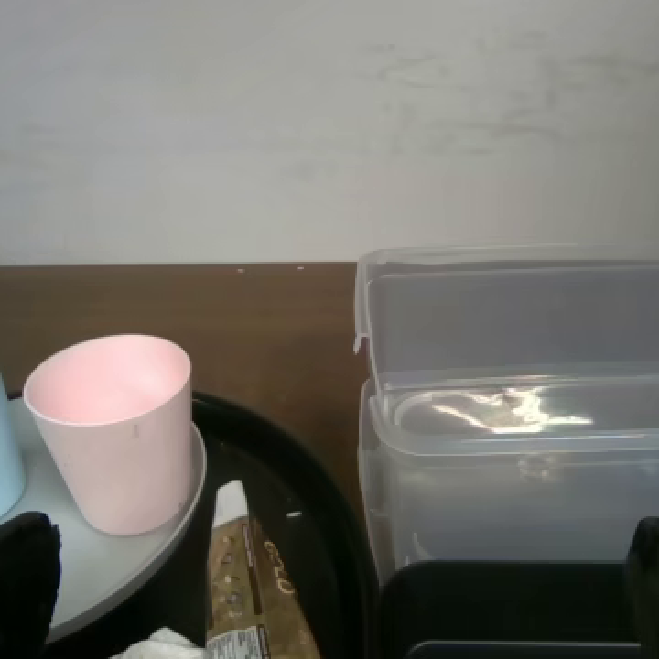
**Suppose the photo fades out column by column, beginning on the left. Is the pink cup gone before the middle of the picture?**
Yes.

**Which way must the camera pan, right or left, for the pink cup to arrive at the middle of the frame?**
Left.

